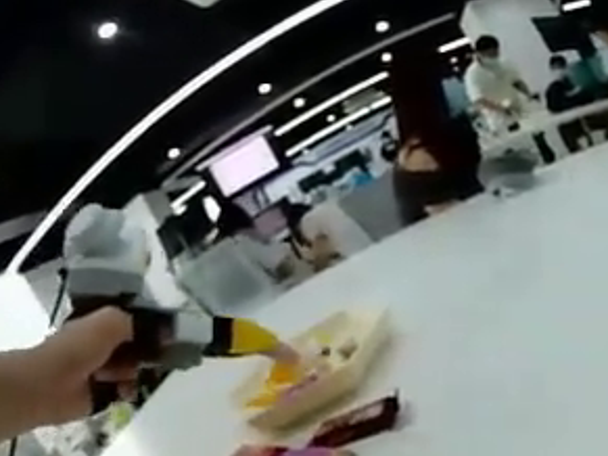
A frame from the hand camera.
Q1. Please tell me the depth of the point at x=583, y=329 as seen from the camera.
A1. 26.9 cm

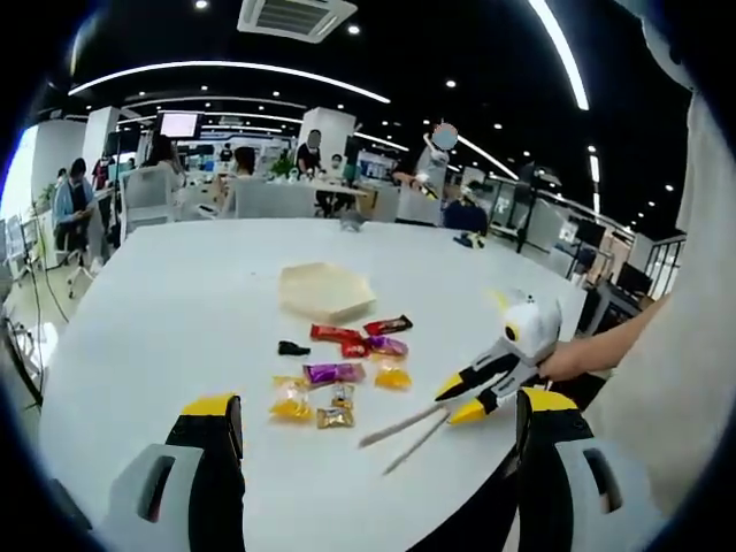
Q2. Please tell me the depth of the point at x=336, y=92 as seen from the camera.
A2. 387.2 cm

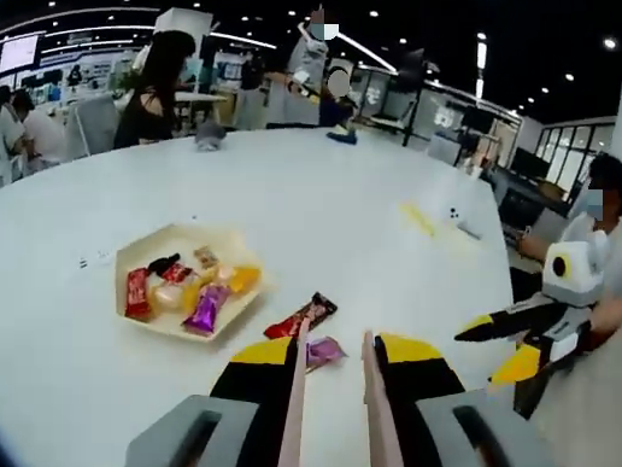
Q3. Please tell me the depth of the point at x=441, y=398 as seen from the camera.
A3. 5.3 cm

